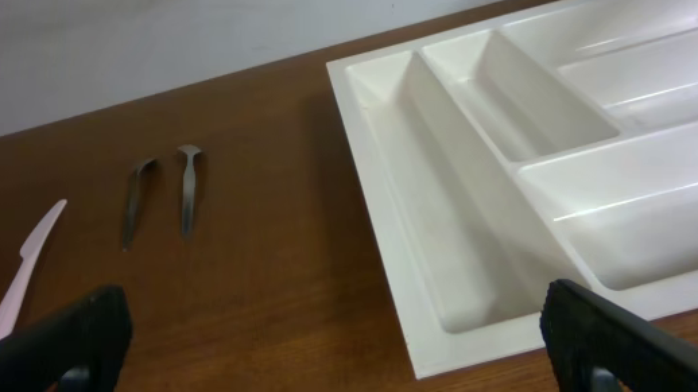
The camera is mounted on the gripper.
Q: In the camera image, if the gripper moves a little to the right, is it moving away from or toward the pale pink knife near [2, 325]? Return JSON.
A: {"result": "away from"}
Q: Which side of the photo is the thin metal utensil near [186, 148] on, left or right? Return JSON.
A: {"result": "left"}
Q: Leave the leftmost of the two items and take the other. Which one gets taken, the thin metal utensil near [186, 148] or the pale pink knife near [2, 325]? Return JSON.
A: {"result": "the thin metal utensil"}
